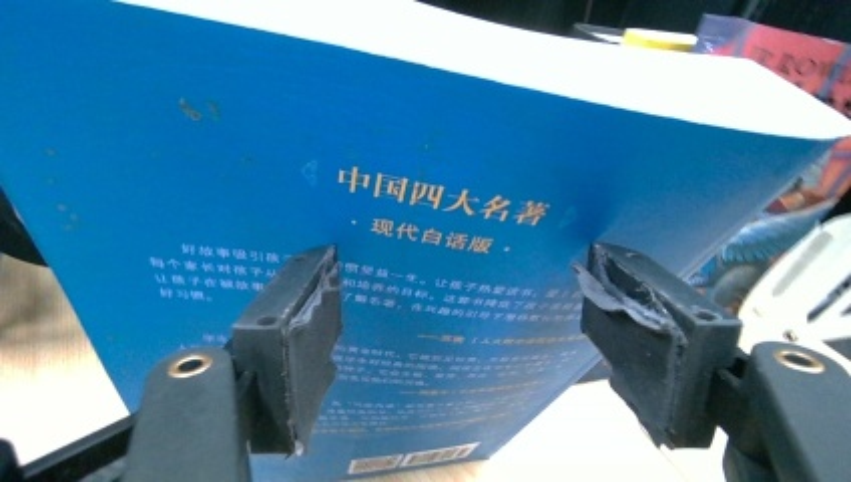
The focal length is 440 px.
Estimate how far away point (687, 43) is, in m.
0.229
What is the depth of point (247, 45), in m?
0.068
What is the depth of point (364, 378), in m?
0.164
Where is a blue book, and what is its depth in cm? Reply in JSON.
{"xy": [231, 135], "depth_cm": 7.8}
